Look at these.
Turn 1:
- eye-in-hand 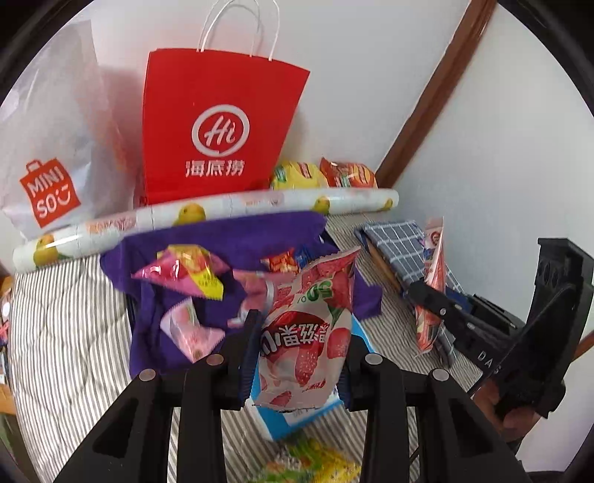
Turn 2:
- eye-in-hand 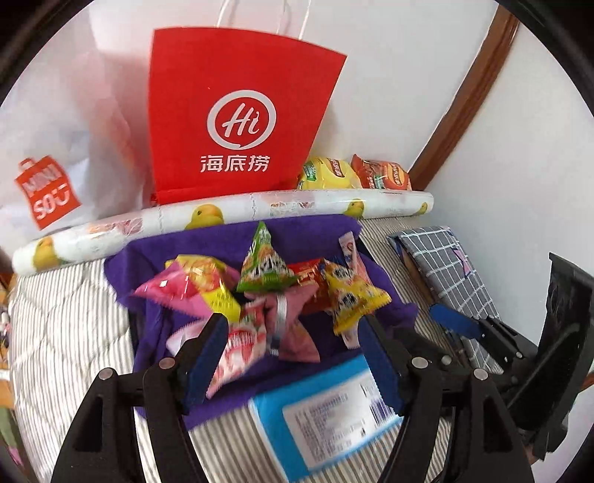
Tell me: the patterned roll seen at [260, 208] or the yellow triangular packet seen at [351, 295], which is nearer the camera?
The yellow triangular packet is closest.
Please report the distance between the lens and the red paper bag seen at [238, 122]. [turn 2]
It's about 9.2in away.
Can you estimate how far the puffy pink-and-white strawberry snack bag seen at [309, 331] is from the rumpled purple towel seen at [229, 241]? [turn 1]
11.1in
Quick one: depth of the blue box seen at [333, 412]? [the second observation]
Maybe 6.4in.
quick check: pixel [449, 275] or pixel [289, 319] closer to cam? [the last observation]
I'd say pixel [289, 319].
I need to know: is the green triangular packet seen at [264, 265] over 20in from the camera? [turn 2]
Nope.
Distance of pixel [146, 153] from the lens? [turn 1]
Looks like 9.6in.
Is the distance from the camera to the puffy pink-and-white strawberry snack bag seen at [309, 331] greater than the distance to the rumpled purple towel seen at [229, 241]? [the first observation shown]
Nope.
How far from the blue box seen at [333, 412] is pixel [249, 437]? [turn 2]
Approximately 3.7in.
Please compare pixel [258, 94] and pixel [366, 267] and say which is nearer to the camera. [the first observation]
Pixel [258, 94].
